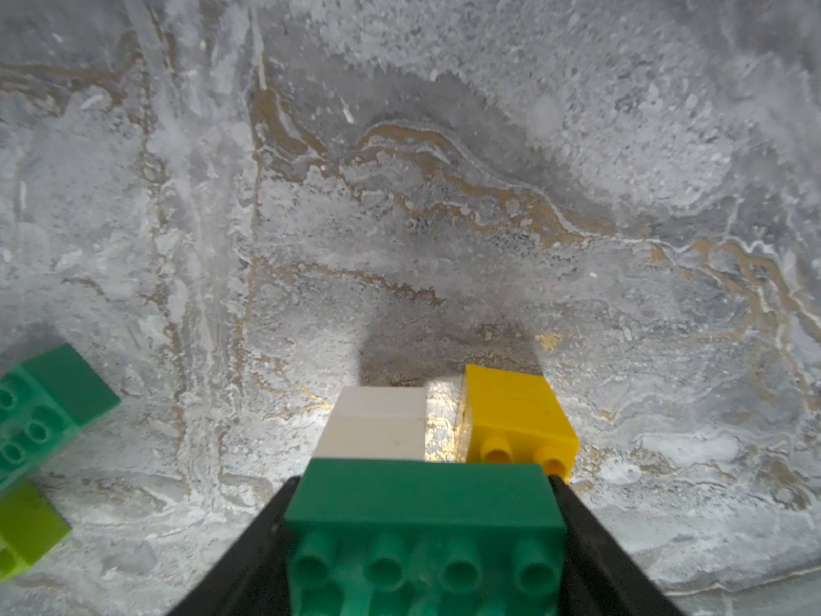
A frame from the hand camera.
**Down or up in the image: which way moves the gripper away from the giraffe at pixel (x=407, y=480)?**
down

**Relative to the yellow brick at pixel (x=515, y=417), is the gripper positioned on the left or the right in this image?**
left

**Approaching the yellow brick at pixel (x=515, y=417): gripper up or down in frame?**
up

**Which 3D move takes the held dark-green brick at pixel (x=423, y=513) to the yellow brick at pixel (x=515, y=417), stated as camera left/right, up/down and forward/back distances? [mm]**
right by 27 mm; up by 9 mm; forward by 32 mm

